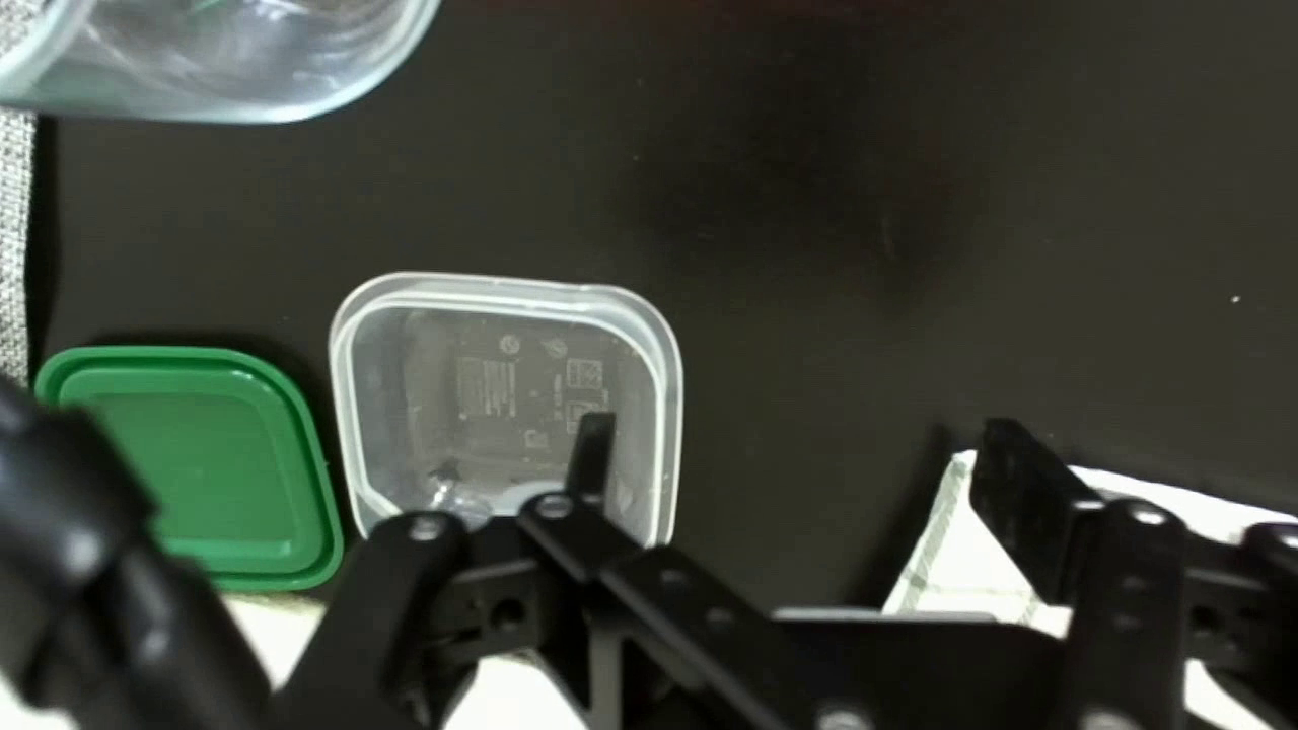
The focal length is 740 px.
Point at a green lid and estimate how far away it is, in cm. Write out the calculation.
Location: (194, 467)
Edges: (128, 345), (328, 581)
Size in the image = √((328 - 128)² + (581 - 345)²) = 309 px
Real size ≈ 9.6 cm
Distance = focal length · real size / size in the image = 740 · 9.6 / 309 = 23.0 cm
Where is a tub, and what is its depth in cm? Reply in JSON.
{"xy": [497, 376], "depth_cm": 21.6}
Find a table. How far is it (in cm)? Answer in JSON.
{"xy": [811, 274], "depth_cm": 19.6}
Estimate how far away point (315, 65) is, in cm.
17.9
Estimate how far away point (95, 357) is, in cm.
22.6
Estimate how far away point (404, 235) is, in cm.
20.4
